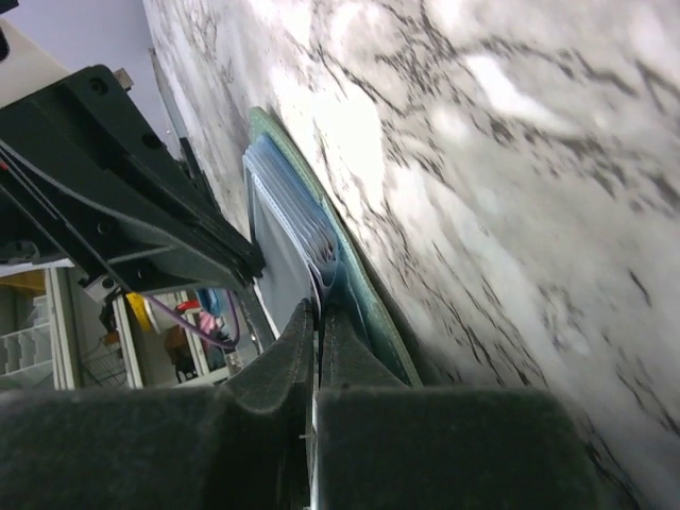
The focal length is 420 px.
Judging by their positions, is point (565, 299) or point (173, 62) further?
point (173, 62)

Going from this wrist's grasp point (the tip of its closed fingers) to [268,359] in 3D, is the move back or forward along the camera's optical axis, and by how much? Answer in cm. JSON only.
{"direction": "back", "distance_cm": 5.6}

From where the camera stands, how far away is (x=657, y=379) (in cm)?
5.5

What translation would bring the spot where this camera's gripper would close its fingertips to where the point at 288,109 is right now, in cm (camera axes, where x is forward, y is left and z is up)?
(0.3, 1.4, 7.4)

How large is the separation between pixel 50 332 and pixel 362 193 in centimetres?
257.7

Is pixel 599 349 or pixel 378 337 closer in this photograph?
pixel 599 349

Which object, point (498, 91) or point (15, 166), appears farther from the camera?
point (15, 166)

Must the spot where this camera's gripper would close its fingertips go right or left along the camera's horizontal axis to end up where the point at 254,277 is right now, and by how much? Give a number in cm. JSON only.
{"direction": "left", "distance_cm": 3.4}

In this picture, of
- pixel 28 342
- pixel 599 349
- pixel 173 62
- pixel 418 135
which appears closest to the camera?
pixel 599 349

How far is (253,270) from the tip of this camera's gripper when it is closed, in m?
0.054

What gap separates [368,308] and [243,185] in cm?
17.9

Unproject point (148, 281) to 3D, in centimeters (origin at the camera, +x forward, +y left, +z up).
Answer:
(21.4, 10.1, -1.2)

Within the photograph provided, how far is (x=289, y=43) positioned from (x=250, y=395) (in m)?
0.110

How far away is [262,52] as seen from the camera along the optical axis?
159 millimetres

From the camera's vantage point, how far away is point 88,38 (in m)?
0.582

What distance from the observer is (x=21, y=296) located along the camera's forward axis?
2391mm

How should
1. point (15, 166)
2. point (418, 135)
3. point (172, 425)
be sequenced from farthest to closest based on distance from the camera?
1. point (15, 166)
2. point (418, 135)
3. point (172, 425)

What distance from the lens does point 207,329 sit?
2.240 m

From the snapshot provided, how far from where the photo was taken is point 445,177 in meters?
0.082

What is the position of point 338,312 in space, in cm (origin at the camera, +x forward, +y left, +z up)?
(13.0, 0.2, -1.7)

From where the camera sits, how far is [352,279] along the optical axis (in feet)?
0.433

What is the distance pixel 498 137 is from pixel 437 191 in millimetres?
21

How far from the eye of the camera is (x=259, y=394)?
72 millimetres

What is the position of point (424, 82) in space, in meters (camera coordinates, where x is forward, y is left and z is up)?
(0.079, -0.015, 0.033)

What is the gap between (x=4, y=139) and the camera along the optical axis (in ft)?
0.550

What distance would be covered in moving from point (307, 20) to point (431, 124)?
60 millimetres

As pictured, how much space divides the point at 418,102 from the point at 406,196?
0.022 metres
